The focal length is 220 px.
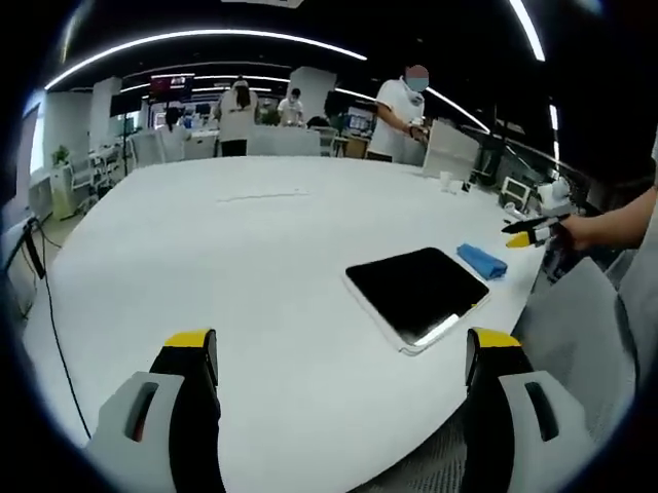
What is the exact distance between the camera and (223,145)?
1.703 m

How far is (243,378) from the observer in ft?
0.547

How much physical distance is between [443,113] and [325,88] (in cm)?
290.7

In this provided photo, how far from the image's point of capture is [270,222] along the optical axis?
0.448 m

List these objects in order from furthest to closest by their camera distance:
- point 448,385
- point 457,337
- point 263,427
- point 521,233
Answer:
point 521,233
point 457,337
point 448,385
point 263,427

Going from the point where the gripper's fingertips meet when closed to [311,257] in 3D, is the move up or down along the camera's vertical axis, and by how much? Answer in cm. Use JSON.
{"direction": "up", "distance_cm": 3.4}

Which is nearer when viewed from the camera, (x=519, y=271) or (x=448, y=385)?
(x=448, y=385)

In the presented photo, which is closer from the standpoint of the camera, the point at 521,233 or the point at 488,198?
the point at 521,233

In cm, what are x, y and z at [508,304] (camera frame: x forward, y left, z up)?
(30.8, -32.6, -10.9)

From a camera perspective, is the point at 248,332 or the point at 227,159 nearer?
the point at 248,332

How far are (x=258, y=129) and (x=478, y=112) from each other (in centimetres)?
507.0

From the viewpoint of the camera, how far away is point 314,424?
0.462 ft

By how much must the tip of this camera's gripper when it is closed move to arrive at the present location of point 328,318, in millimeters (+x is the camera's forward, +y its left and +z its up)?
(129, 8, -36)

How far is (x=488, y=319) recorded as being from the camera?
0.893 ft

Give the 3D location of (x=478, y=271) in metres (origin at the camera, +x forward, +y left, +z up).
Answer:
(0.385, -0.297, -0.051)

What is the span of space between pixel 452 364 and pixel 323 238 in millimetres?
311

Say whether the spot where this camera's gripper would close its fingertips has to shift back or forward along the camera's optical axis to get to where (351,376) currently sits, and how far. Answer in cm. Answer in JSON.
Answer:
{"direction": "forward", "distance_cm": 6.6}

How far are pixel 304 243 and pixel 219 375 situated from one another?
0.888ft

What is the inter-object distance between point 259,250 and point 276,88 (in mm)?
5580

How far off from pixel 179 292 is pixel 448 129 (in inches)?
58.08

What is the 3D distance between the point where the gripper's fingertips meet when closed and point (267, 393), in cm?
10.9

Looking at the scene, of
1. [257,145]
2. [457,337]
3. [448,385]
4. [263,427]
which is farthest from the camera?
[257,145]

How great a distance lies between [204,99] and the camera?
11.964 ft

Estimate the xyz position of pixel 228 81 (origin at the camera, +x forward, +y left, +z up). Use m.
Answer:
(3.605, 2.612, 4.003)

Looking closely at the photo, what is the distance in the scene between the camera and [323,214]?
1.700 ft

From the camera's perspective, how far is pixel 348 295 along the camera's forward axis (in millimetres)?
295

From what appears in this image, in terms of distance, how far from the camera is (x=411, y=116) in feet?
4.357
